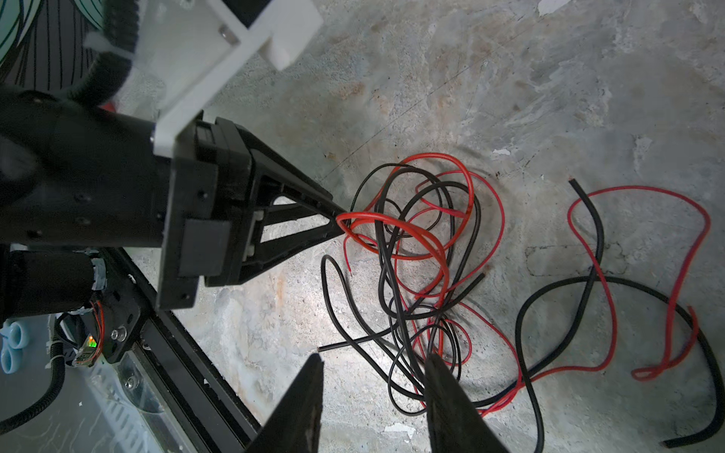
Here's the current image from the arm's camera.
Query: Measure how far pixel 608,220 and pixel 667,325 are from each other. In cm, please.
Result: 6.3 centimeters
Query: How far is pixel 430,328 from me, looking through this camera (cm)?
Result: 18.8 centimeters
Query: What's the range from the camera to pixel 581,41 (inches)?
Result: 7.2 inches
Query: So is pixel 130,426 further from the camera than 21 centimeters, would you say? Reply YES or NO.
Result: YES
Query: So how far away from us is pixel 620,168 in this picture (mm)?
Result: 165 millimeters
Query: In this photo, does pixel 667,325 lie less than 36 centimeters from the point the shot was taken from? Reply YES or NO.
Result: YES
